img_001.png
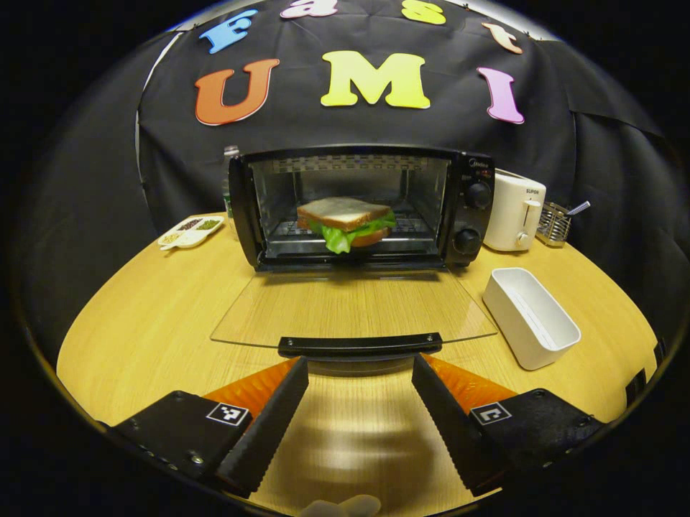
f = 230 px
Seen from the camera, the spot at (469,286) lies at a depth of 0.28 m.
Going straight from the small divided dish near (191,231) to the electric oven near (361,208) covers 0.40 m.
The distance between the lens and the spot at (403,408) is 0.15 m.
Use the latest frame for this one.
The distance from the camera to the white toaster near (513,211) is 0.29 m.
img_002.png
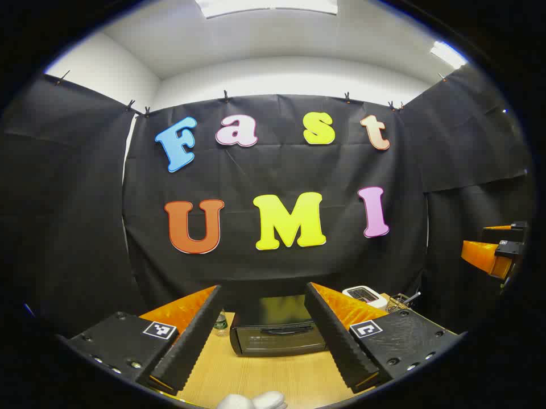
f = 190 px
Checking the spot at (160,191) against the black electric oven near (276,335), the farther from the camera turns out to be the spot at (160,191).
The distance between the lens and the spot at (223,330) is 0.46 m.
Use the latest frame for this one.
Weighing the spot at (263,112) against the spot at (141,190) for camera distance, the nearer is the spot at (141,190).
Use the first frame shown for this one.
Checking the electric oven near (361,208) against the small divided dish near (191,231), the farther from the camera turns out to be the small divided dish.
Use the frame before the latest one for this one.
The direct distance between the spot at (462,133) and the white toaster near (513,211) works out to 0.42 m.
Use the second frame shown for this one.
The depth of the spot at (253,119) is 0.85 m.
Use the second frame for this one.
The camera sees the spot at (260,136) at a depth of 0.84 m.
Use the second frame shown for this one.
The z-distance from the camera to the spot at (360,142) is 0.86 m.
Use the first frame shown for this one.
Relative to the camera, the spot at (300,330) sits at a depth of 0.24 m.
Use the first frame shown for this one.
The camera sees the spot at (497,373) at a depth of 0.16 m.
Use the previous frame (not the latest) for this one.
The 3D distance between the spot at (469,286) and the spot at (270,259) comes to 0.28 m.
